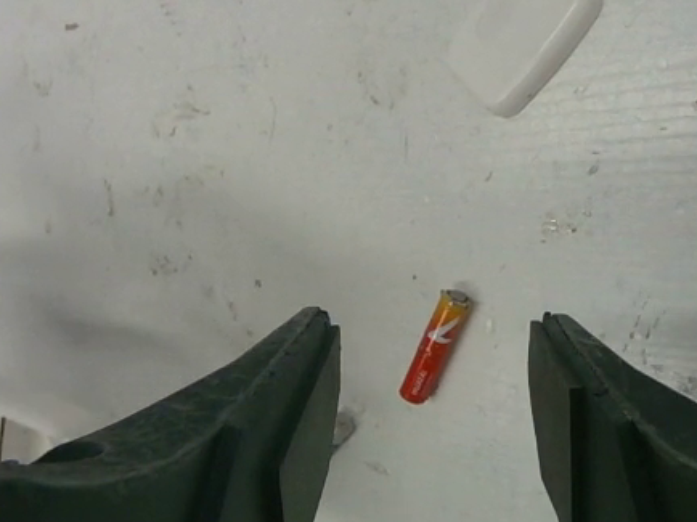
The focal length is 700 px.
**In the camera image, which side of the hand is the small white battery cover at (533, 12) on: right or left?**
Right.

**Ignoring horizontal offset, is the reddish battery at (453, 305) down or up from the small white battery cover at (533, 12) in the frame?**
Down.

**fingertips short of the small white battery cover at (533, 12) after moving the gripper 200mm forward? Answer yes or no.**
No.

